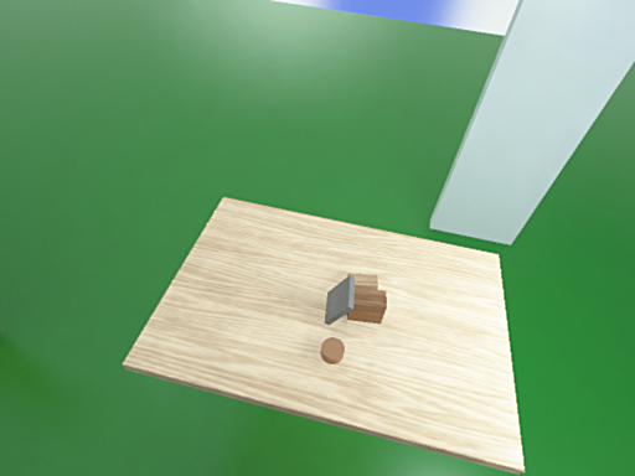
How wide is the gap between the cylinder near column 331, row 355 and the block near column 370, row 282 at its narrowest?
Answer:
15.2 cm
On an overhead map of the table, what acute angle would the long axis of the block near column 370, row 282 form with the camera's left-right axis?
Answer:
3°
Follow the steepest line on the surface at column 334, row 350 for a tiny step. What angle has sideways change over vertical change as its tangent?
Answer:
89°
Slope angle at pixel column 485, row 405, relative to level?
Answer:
0°
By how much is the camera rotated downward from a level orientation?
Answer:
48°
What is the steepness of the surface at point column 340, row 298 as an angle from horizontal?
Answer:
61°
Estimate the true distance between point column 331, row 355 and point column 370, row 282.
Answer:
21.9 cm
